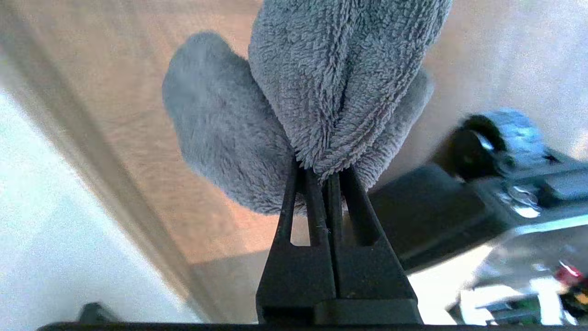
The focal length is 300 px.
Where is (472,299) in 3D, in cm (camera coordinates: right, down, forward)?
(25.6, 18.4, 42.6)

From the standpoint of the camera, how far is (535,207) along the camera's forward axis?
1.086ft

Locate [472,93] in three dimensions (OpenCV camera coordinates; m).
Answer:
(0.290, -0.127, 0.484)

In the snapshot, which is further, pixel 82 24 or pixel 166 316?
pixel 166 316

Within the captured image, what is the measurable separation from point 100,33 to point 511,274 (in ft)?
1.957

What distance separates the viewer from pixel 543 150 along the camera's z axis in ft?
1.350

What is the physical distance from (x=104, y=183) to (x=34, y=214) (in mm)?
105

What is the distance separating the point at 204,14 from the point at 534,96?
0.538m

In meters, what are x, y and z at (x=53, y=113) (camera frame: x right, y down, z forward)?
(-0.291, -0.070, 0.360)

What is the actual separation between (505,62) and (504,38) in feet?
0.135

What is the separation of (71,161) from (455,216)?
48.4 cm

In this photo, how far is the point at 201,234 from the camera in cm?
61.8

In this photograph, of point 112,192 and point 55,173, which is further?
point 112,192

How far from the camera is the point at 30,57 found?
34.0 centimetres

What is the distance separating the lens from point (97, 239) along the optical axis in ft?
1.396

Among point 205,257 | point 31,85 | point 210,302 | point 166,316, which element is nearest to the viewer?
point 31,85

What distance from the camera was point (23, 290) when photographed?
30.8cm

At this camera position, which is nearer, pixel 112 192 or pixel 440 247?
pixel 440 247

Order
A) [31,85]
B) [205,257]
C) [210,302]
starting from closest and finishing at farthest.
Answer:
[31,85], [205,257], [210,302]

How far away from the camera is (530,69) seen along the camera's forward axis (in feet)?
1.536

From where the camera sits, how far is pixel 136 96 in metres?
0.412

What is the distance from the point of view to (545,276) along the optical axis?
40.3 cm

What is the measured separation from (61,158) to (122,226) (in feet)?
0.479
